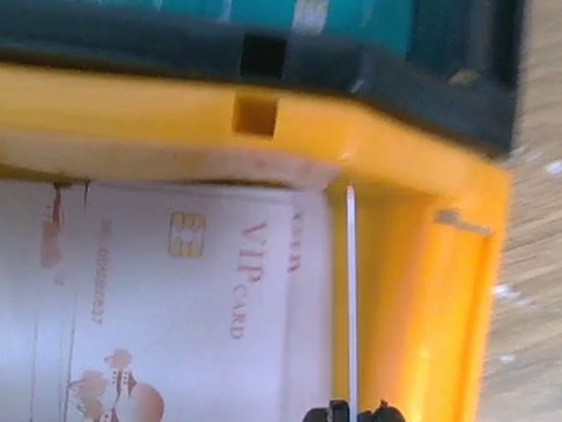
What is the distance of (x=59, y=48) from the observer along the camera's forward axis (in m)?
0.109

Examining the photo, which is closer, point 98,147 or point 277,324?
point 98,147

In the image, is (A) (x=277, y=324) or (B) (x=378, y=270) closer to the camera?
(B) (x=378, y=270)

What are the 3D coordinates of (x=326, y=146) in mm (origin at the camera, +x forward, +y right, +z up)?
(108, 8, 11)

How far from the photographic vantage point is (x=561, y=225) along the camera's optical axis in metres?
0.182

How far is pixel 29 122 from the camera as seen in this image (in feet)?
0.369

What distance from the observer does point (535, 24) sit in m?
0.183

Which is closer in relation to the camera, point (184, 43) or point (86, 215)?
point (184, 43)

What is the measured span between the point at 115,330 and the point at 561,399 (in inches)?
4.90

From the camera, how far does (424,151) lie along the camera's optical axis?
122 mm

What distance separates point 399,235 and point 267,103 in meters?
0.053

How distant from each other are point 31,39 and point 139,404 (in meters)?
0.102

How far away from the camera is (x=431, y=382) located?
5.56 inches

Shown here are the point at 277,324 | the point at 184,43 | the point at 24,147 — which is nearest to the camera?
the point at 184,43

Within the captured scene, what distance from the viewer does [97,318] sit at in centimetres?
17.8

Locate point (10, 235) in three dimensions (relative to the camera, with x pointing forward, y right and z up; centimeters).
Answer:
(18.1, -7.0, -0.6)

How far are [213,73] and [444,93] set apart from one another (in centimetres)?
4.7

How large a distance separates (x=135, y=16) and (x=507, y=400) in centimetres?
14.2

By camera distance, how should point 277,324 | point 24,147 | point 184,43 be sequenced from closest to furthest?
point 184,43 → point 24,147 → point 277,324

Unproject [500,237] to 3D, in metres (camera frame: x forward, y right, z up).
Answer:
(0.150, 0.051, -0.006)

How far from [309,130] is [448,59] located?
0.172ft

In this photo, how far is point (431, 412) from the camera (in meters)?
0.142

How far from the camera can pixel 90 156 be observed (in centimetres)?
13.7
